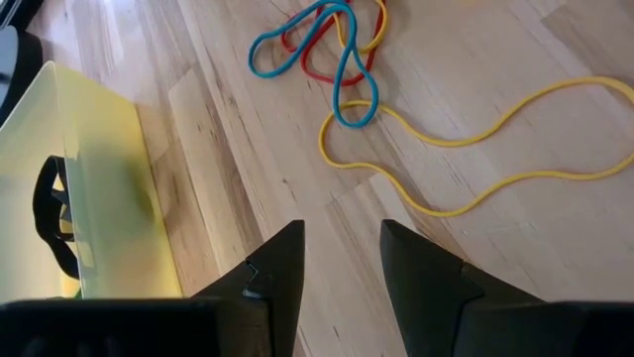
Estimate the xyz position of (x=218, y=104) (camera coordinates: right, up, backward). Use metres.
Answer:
(-0.075, 0.057, -0.239)

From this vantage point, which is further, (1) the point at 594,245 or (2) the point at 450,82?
(2) the point at 450,82

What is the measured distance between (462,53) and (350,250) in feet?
0.365

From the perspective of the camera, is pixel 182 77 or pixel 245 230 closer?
pixel 245 230

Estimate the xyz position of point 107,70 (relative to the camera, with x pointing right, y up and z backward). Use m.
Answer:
(-0.227, 0.118, -0.340)

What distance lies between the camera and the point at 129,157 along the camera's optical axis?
258 mm

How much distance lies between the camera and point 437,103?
155 mm

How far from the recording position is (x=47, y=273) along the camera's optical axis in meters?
0.315

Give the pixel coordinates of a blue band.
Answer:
(338, 96)

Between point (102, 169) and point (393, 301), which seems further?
point (102, 169)

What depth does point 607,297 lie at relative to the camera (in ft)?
0.370

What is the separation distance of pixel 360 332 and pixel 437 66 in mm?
136

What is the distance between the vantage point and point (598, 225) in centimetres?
11.7

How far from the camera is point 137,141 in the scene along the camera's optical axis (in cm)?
27.6

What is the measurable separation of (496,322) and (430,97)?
5.04 inches

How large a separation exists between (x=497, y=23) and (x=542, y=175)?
7.3 cm

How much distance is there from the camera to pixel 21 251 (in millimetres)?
316

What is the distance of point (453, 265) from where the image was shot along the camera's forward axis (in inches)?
2.84
